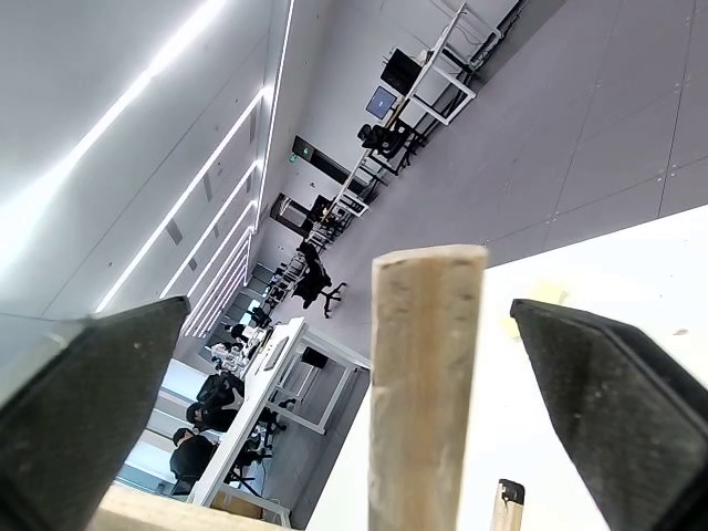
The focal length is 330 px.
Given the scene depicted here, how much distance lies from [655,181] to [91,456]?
168.4 centimetres

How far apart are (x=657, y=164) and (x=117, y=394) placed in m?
1.751

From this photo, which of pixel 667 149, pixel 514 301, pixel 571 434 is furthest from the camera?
pixel 667 149

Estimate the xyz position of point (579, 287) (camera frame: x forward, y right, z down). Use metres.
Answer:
(0.377, 0.254, 0.002)

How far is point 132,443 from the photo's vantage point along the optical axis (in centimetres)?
7.4

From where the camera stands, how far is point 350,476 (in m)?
0.609

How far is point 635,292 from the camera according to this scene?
314 millimetres

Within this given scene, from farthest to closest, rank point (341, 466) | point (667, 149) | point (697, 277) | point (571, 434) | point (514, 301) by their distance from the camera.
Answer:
point (667, 149), point (341, 466), point (697, 277), point (514, 301), point (571, 434)

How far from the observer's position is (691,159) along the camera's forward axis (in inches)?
44.33

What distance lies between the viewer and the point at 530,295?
0.436 meters

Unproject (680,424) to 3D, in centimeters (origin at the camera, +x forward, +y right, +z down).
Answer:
(4.8, 4.7, 2.0)

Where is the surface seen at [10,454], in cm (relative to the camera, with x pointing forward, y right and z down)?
(4.5, -4.8, 2.4)

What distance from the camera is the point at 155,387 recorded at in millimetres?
82

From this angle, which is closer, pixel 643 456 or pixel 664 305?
pixel 643 456

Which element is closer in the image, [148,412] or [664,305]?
[148,412]

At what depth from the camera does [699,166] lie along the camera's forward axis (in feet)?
3.578

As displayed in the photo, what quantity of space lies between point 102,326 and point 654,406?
0.095m

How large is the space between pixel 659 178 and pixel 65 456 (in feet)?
5.514

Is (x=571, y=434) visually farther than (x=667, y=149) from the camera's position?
No

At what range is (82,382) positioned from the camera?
58 millimetres

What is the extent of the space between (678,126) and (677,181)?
294 millimetres

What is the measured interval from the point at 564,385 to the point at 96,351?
0.095 meters

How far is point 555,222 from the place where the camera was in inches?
62.72
